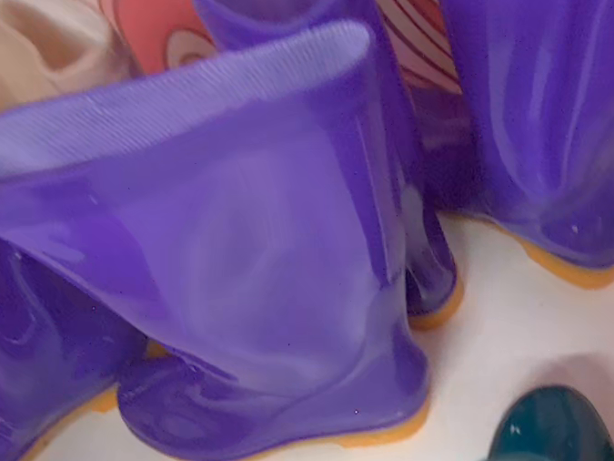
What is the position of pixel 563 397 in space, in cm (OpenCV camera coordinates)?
(15.5, 9.4, 34.2)

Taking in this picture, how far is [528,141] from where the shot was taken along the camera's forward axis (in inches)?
13.52

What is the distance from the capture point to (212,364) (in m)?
0.37

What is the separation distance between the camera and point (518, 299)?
43.9 cm

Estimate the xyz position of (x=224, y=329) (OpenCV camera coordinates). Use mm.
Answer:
(-43, 51, 334)

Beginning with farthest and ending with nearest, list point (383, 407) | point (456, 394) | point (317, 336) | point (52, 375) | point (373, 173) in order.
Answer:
point (52, 375) → point (456, 394) → point (383, 407) → point (317, 336) → point (373, 173)

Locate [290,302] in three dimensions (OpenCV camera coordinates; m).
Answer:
(-0.007, 0.035, 0.315)

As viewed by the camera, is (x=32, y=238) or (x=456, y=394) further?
(x=456, y=394)

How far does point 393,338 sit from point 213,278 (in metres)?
0.12

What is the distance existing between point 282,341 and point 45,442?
1.021 ft

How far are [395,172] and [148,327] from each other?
0.15m

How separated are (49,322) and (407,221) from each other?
0.866ft

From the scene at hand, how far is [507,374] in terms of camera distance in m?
0.41

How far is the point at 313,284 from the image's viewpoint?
1.005ft

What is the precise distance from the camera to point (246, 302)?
1.031ft

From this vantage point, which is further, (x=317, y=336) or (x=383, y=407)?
(x=383, y=407)

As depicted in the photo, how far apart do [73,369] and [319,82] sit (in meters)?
0.34

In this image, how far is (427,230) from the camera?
0.40m

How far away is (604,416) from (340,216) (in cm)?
23.6

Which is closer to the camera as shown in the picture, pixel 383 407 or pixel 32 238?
pixel 32 238

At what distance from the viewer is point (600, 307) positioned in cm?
40.9

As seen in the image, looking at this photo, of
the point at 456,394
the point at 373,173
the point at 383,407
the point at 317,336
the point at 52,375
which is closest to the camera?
the point at 373,173

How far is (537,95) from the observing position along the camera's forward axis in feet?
1.06
